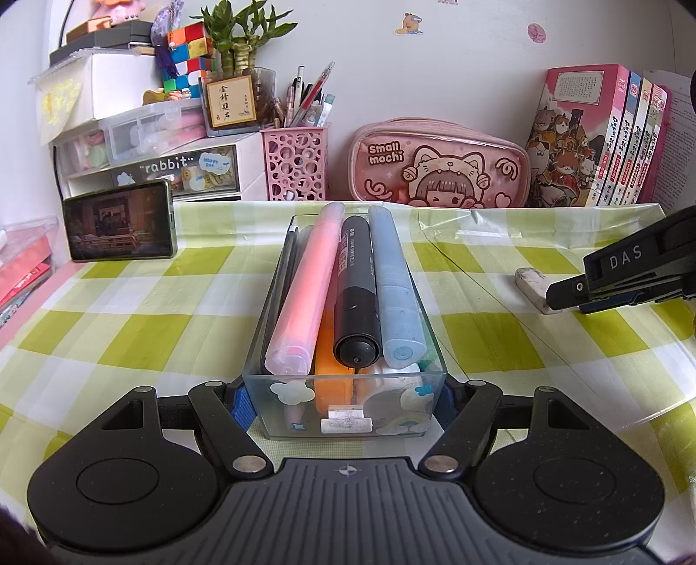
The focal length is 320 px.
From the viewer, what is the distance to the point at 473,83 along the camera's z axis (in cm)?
34.0

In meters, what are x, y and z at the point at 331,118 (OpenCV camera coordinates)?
(-0.021, -0.224, 0.374)

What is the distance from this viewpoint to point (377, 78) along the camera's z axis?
1.127 feet

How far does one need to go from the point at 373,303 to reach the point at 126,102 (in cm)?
31.6

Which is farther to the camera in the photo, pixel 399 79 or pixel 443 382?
pixel 399 79

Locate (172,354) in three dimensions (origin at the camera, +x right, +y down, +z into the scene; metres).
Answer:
(-0.104, 0.036, 0.172)

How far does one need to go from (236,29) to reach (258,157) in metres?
0.190

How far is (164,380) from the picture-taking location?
15.4 cm

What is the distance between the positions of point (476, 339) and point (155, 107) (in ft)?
1.033

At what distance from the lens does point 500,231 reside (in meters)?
0.307

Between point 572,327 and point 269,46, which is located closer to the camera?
point 572,327

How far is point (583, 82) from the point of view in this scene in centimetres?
23.9

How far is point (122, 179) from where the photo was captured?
0.837 feet

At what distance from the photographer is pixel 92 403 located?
0.438 feet

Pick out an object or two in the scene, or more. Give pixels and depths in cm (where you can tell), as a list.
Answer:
- black marker [356,296]: 12.7 cm
- pale blue marker [394,287]: 14.2 cm
- clear rectangular plastic organiser box [344,417]
- pink marker [307,287]: 13.6 cm
- green-and-white checked tablecloth [144,322]: 19.5 cm

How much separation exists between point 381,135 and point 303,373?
0.280 metres

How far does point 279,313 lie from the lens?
0.132 metres
